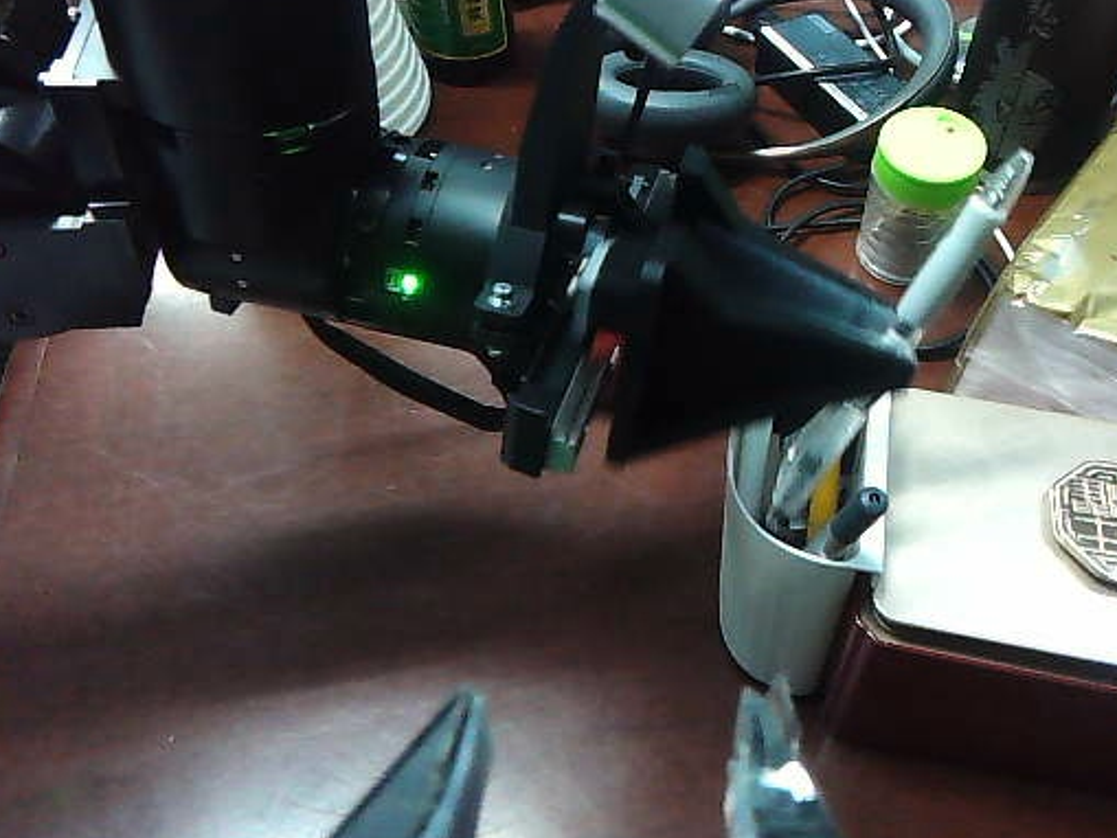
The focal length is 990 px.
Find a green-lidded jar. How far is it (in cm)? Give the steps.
Position in the image: (931, 150)
Edges: (887, 281), (944, 109)
Span in the image = sqrt((944 - 887)^2 + (281 - 109)^2) = 181 px
True span: about 9.1 cm
Depth = focal length * true span / span in the image = 990 * 9.1 / 181 = 49.8 cm
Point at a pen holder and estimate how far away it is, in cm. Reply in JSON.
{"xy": [784, 593], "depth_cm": 32.0}
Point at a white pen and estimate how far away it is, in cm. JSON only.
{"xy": [832, 428], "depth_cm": 30.1}
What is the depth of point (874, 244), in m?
0.508
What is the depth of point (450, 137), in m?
0.581
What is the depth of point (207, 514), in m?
0.408
